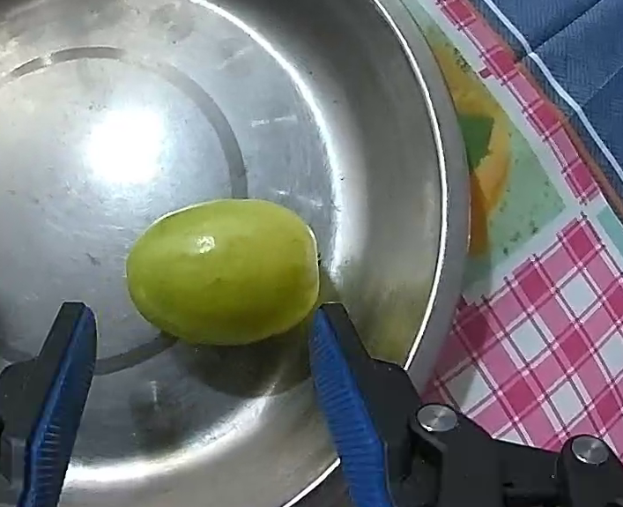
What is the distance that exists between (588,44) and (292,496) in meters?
0.20

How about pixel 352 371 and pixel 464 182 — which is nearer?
pixel 352 371

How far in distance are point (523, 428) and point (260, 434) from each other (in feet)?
0.28

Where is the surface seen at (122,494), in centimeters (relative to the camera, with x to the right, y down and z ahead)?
(-5.3, 7.5, 14.5)

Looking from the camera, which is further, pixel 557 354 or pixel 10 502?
pixel 557 354

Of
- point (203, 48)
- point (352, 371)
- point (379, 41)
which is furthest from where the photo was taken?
point (203, 48)

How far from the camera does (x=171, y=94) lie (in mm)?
174

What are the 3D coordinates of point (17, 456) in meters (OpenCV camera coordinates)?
(-0.043, 0.033, 0.070)

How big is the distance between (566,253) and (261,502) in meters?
0.13

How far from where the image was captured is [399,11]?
15.2cm

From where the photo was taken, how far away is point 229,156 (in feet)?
0.57

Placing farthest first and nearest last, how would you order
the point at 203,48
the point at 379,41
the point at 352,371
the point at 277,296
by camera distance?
the point at 203,48
the point at 379,41
the point at 277,296
the point at 352,371

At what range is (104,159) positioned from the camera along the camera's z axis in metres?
0.17

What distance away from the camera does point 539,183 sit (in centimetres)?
18.4

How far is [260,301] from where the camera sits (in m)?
0.13

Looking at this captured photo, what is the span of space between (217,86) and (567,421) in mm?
167

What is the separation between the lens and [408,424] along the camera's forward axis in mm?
85

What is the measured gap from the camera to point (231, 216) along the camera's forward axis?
0.14m

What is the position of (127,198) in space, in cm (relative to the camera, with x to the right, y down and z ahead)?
(-5.9, -1.7, 16.7)

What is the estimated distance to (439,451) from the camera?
0.08 m

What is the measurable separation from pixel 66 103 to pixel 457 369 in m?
0.16

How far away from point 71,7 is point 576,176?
20.2cm

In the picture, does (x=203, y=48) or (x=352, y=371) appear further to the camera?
(x=203, y=48)
